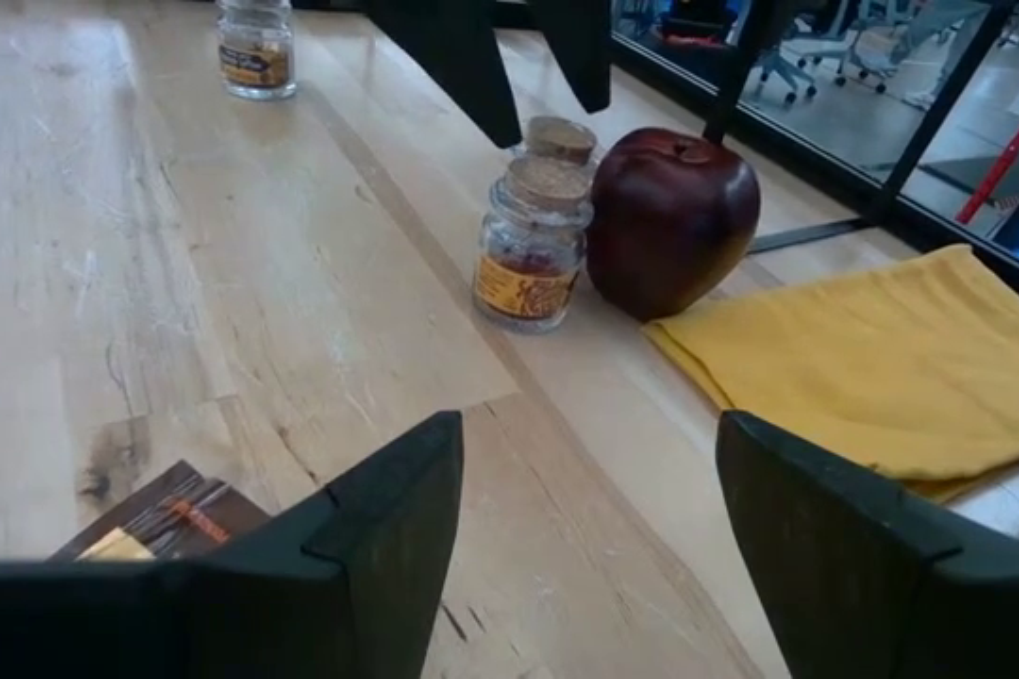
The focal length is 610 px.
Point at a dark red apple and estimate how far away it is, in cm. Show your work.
Location: (674, 185)
Endpoints: (646, 319), (692, 136)
Size in pixels = sqrt((692 - 646)^2 + (319 - 136)^2) = 189 px
Real size: about 7.5 cm
Distance from the camera = focal length * real size / size in pixels = 610 * 7.5 / 189 = 24.2 cm
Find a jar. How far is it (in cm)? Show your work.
Location: (534, 223)
Endpoints: (517, 331), (548, 158)
Size in pixels = sqrt((548 - 517)^2 + (331 - 158)^2) = 176 px
Real size: about 6.6 cm
Distance from the camera = focal length * real size / size in pixels = 610 * 6.6 / 176 = 22.9 cm
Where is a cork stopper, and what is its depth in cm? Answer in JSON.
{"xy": [561, 140], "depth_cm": 25.0}
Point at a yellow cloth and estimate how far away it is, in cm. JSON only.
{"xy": [901, 361], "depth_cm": 27.5}
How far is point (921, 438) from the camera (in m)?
0.232
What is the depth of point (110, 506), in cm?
15.6
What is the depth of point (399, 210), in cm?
29.7
